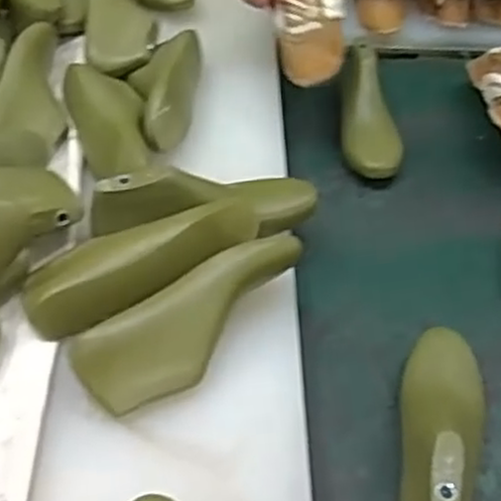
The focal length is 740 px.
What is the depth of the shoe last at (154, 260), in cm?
73.3
